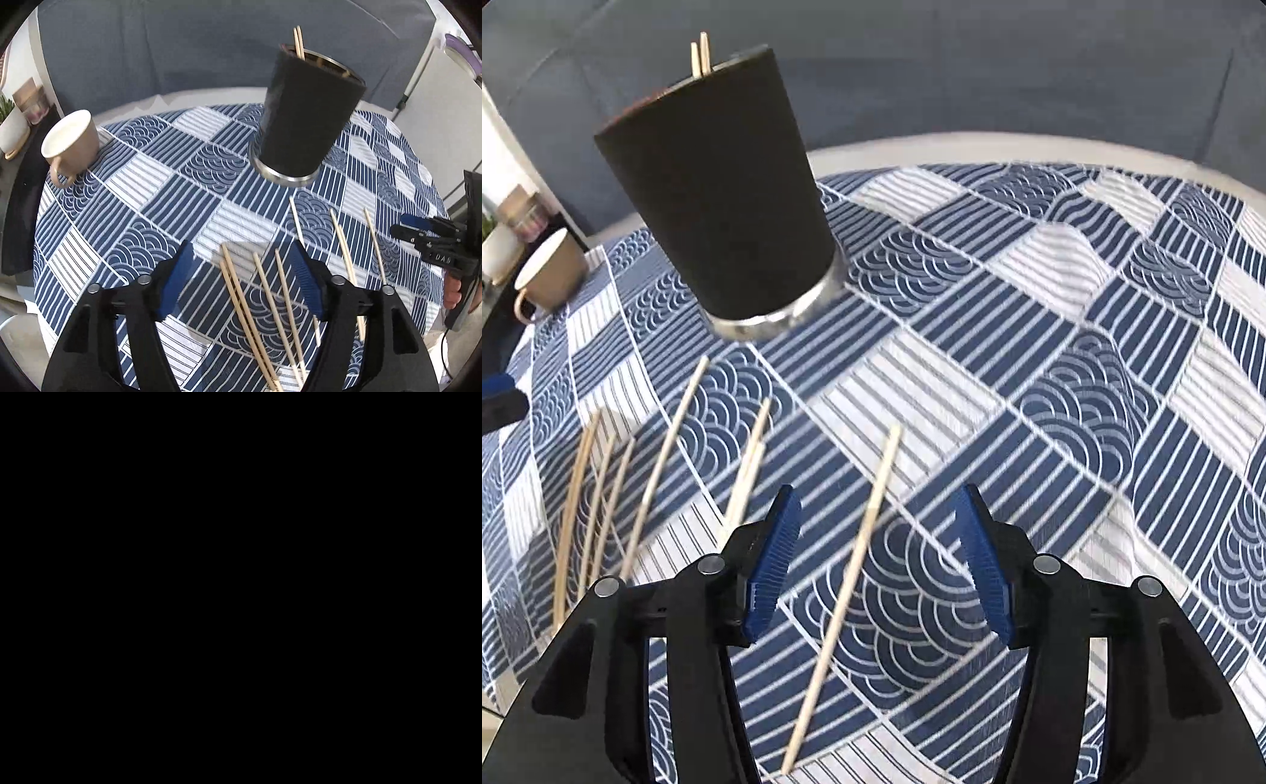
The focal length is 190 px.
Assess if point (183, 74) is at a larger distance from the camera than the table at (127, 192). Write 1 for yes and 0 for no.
1
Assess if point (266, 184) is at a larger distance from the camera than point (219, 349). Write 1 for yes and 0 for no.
1
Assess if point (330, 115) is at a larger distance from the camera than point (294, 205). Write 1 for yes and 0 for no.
0
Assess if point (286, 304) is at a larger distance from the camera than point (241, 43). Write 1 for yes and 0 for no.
0
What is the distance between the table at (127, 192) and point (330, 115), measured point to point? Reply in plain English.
Measured in 3D, the distance from the table at (127, 192) to point (330, 115) is 25.5 centimetres.
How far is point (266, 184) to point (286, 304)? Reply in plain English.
distance from point (266, 184) to point (286, 304) is roughly 15.4 centimetres
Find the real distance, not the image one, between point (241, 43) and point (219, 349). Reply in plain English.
The segment joining point (241, 43) and point (219, 349) has a length of 47.9 centimetres.
